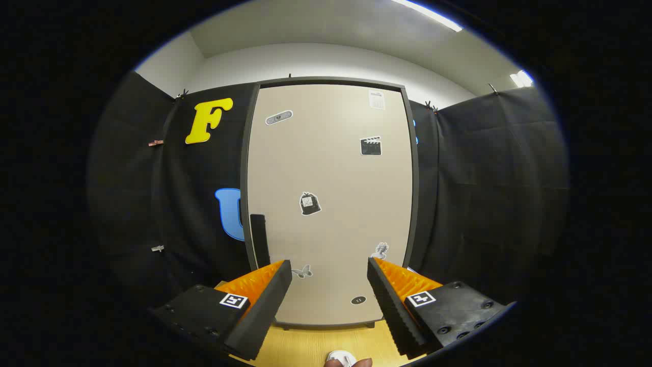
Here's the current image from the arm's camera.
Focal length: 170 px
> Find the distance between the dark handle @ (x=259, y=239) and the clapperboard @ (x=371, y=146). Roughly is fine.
33 centimeters.
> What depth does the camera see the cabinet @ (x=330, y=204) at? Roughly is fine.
33 centimeters.
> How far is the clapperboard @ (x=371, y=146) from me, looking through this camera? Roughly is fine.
33 centimeters.
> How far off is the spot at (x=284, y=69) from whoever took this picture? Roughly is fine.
77 centimeters.
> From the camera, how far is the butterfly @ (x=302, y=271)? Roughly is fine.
33 centimeters.
